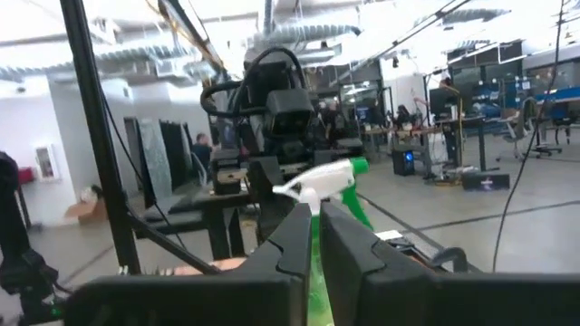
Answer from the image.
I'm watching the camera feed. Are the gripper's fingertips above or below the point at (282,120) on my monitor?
Below.
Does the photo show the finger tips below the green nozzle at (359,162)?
Yes.
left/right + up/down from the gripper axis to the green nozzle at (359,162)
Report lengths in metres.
Right 0.057 m, down 0.040 m.
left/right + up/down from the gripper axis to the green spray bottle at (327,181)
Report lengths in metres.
Right 0.027 m, down 0.057 m.
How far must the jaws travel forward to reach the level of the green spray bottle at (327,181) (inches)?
Approx. 6.3 in.
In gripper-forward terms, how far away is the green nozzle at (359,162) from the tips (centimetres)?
Approx. 16.6 cm.
